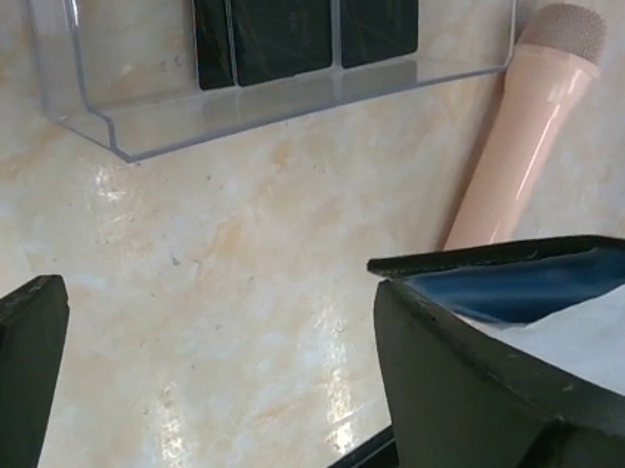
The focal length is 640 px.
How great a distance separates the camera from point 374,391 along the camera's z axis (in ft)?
1.363

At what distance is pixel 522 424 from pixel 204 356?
0.810ft

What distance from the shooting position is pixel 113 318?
0.888ft

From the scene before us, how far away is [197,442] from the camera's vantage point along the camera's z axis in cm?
32.6

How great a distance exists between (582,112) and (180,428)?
1.168ft

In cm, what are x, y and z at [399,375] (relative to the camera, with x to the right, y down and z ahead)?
(1.7, 2.8, 13.2)

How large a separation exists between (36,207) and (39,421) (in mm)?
131

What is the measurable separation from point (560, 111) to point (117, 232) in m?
0.262

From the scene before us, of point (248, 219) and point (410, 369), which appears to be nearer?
point (410, 369)

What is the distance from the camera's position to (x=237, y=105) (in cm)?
28.2

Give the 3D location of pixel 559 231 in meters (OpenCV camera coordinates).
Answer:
(0.183, -0.003, 0.514)

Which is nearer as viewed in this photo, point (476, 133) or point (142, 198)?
point (142, 198)

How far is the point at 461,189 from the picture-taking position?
1.358 ft

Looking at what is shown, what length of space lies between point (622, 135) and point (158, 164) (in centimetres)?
40.9

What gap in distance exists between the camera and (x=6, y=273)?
23.2 centimetres

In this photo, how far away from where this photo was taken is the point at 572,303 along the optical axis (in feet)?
0.445

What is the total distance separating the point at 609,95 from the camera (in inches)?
19.72

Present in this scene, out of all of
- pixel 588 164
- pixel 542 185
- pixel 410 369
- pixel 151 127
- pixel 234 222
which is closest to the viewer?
pixel 410 369

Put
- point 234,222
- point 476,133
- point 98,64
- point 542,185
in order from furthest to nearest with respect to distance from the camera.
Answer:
point 542,185 → point 476,133 → point 234,222 → point 98,64

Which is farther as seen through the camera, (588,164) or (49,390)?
(588,164)

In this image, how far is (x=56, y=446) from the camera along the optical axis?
0.270 metres

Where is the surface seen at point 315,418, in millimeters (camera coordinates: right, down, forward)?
(0, 109, 384)

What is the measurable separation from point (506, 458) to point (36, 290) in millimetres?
90
